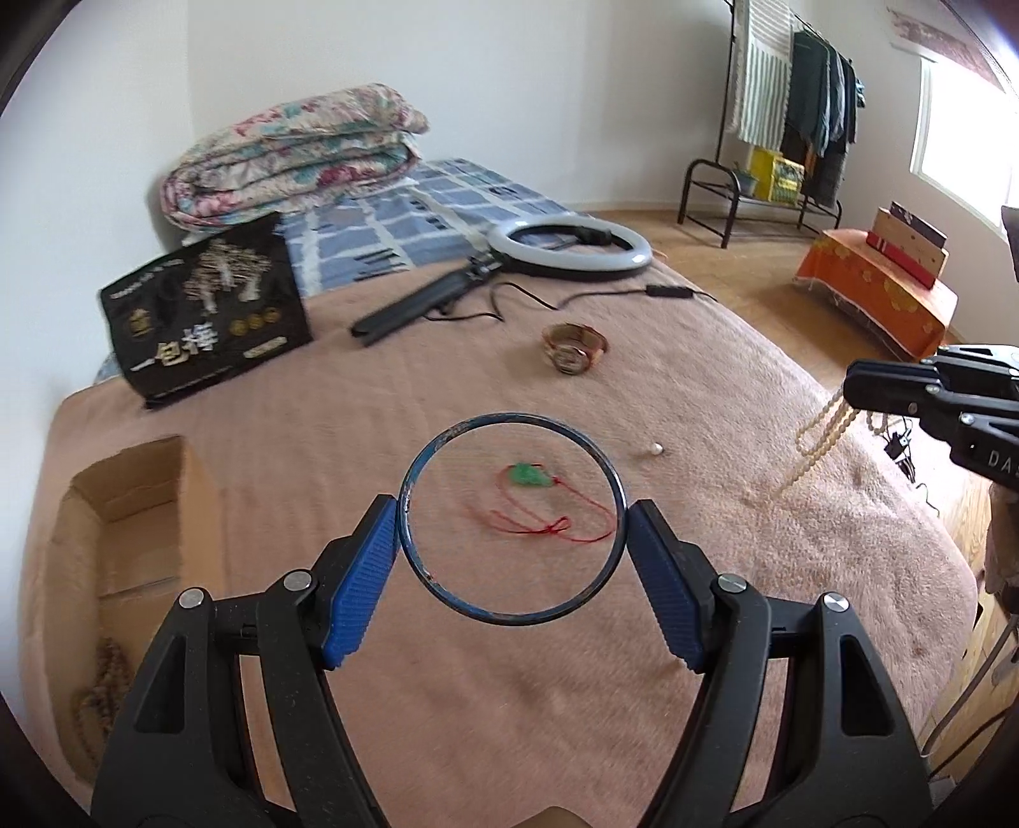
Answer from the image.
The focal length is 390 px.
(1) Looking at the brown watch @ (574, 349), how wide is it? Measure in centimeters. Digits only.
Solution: 6.3
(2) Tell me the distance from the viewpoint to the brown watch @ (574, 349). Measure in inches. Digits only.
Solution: 13.8
